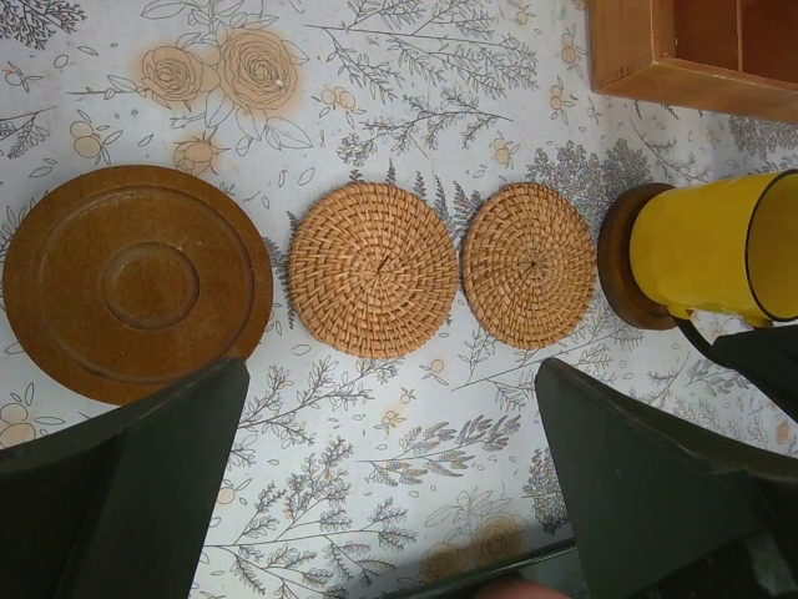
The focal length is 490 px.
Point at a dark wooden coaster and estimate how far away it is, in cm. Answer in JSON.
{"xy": [137, 277], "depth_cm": 21.9}
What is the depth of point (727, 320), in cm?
40.6
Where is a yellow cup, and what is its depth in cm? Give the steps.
Pixel: (713, 246)
Endpoints: (713, 184), (713, 311)
Apparent size = 311 - 184 = 127 px
Physical size ≈ 7.8 cm
Distance = focal length * physical size / apparent size = 490 * 7.8 / 127 = 30.1 cm
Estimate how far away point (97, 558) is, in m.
0.077
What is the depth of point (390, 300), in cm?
27.2
